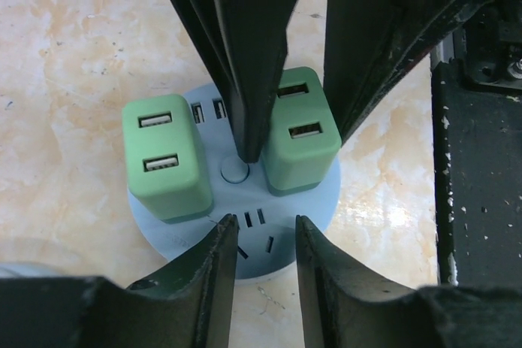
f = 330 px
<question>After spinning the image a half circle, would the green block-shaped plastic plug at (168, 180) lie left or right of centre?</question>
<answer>right</answer>
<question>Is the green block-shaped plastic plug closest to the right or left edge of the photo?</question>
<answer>left</answer>
